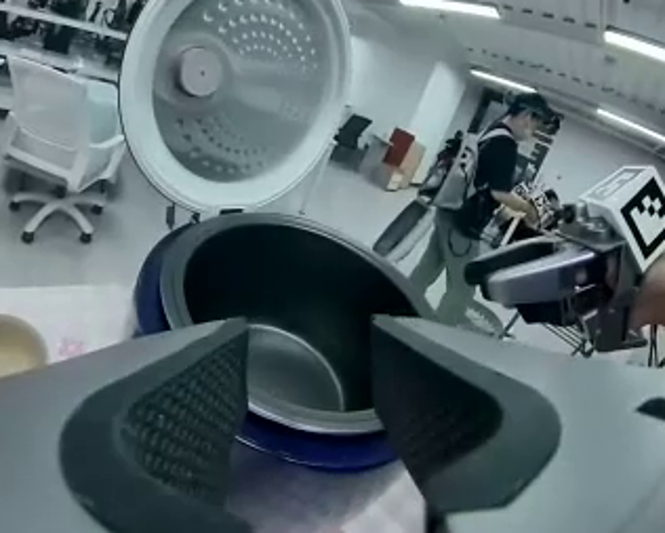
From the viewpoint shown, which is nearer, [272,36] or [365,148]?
[272,36]

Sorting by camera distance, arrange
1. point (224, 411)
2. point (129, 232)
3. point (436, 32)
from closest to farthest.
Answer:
point (224, 411) → point (129, 232) → point (436, 32)

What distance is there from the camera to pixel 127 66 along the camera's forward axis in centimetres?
16.5

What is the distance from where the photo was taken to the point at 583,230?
0.869ft

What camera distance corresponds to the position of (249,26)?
222 mm

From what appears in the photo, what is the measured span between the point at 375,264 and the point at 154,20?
0.31m

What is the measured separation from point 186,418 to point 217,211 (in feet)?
0.85

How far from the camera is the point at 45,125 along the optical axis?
3.268ft

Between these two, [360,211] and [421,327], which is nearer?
[421,327]

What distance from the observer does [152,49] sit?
0.17m

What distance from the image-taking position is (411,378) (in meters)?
0.09

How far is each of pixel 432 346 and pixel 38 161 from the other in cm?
169.3

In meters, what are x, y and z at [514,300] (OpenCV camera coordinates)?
(0.159, 0.036, 0.274)

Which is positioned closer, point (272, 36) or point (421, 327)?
point (421, 327)

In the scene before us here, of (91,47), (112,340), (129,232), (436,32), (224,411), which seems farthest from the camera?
(436,32)

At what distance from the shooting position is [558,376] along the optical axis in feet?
0.20

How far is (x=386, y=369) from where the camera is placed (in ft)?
0.33

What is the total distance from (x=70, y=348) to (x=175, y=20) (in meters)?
0.39

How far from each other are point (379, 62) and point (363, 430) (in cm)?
487.8

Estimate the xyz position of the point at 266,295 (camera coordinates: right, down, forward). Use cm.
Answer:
(-7.6, 3.6, 37.6)

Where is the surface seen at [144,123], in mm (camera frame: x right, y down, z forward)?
(-149, -105, 207)

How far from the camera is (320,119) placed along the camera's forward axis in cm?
36.5

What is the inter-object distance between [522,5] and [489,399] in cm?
413.8
